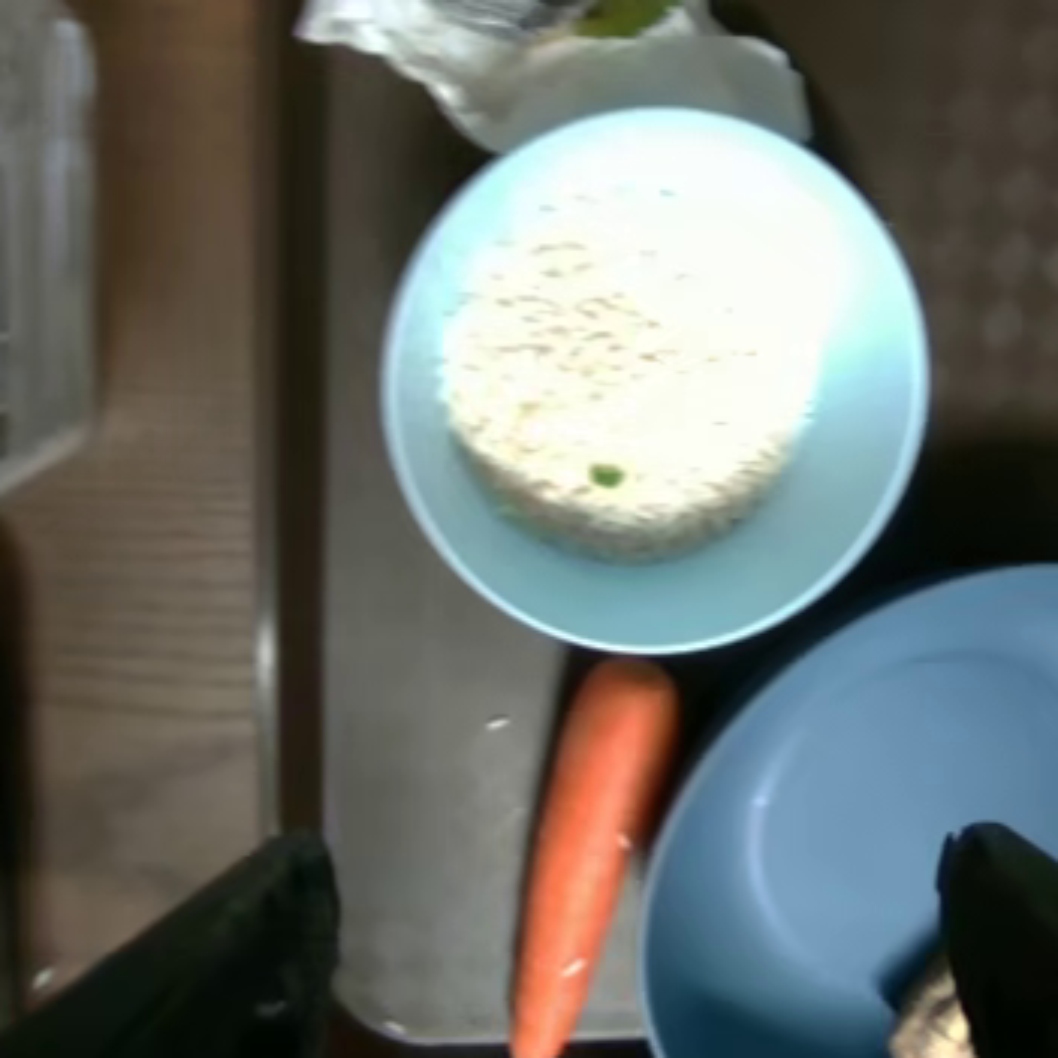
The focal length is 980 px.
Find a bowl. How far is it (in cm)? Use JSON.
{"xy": [679, 604], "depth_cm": 24.0}
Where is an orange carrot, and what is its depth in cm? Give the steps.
Position in the image: (619, 736)
Edges: (535, 853), (620, 874)
Size in the image = √((620 - 535)² + (874 - 853)²) = 88 px
Physical size ≈ 2.4 cm
Distance from the camera = focal length · physical size / size in the image = 980 · 2.4 / 88 = 26.7 cm
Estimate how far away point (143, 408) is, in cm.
24.4
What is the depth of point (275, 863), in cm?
8.3
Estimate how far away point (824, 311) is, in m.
0.232
